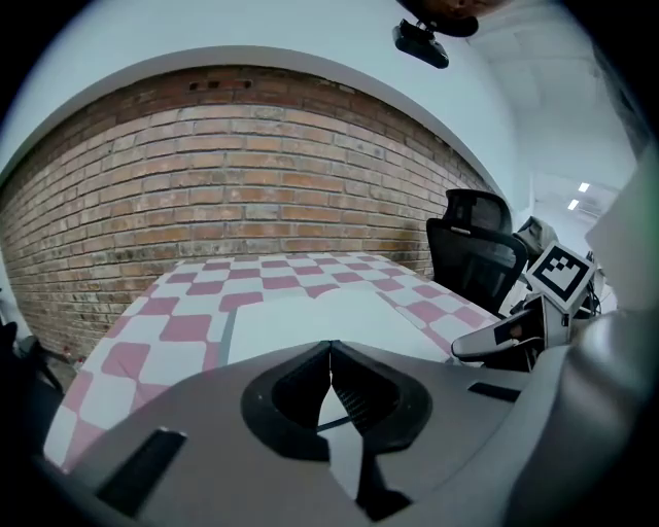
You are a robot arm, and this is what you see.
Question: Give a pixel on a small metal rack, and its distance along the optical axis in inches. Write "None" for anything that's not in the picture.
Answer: None

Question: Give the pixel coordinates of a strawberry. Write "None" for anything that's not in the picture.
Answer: None

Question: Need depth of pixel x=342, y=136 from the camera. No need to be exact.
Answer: About 19 inches.

